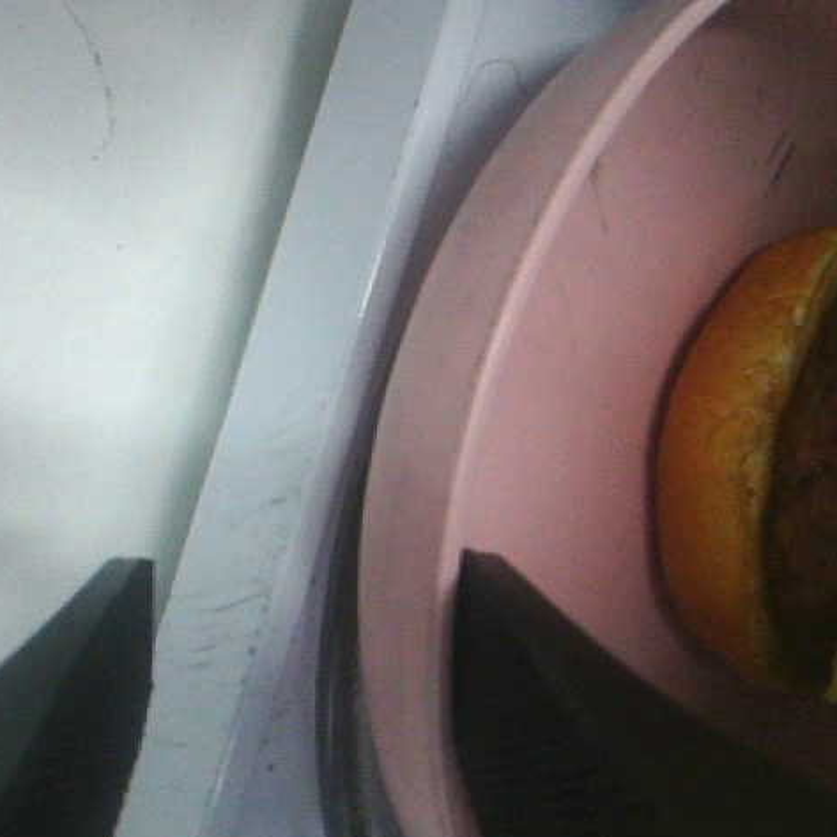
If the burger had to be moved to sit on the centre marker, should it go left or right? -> Left.
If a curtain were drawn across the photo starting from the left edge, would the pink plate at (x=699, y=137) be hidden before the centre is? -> No.
